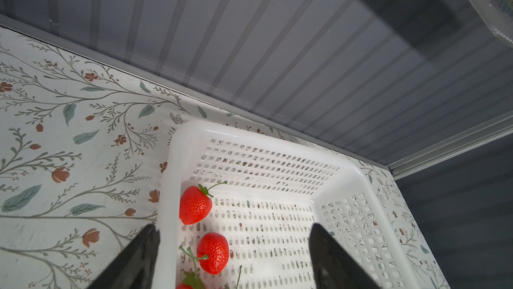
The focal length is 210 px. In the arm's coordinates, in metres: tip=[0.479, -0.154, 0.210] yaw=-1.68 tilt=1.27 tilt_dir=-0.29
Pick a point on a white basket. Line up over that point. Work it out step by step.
White basket: at (167, 188)
Where the gripper would land: (173, 267)
Error right in the image ≈ -0.016 m
Error up in the image ≈ 0.054 m
Image right, in the arm's axes = (cos(yaw), sin(yaw)) = (cos(-1.68), sin(-1.68)) = (-0.109, -0.994)
Image up, in the arm's axes = (-sin(yaw), cos(yaw)) = (0.994, -0.109)
Move = error right * image right + error up * image up = -0.016 * (-0.109, -0.994) + 0.054 * (0.994, -0.109) = (0.055, 0.010) m
Goal = tip + move = (0.479, -0.154) + (0.055, 0.010) = (0.534, -0.144) m
Length of the move = sqrt(0.055^2 + 0.010^2) = 0.056 m
Already lined up (within 0.02 m)? 0.056 >= 0.02, so no
